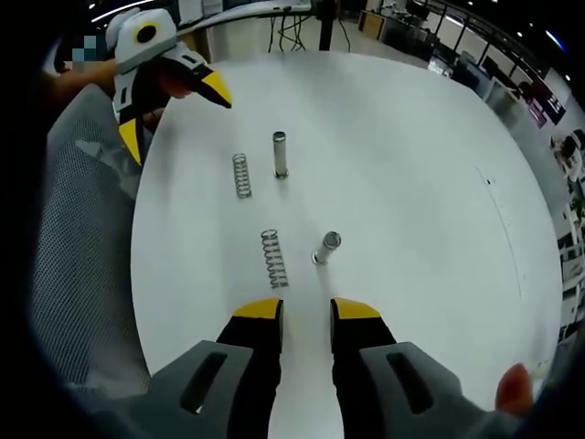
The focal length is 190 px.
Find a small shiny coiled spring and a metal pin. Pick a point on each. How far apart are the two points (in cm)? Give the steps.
Small shiny coiled spring: pixel (272, 255), depth ≈ 17.2 cm
Metal pin: pixel (279, 137), depth ≈ 15.7 cm
Offset in the image plane ≈ 10.3 cm
Depth offset = 17.2 − 15.7 = 1.5 cm
Distance = √(offset in the image plane² + depth offset²) = √(10.3² + 1.5²) = 10.4 cm
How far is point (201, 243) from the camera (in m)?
0.173
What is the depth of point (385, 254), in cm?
17.6
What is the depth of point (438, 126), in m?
0.283
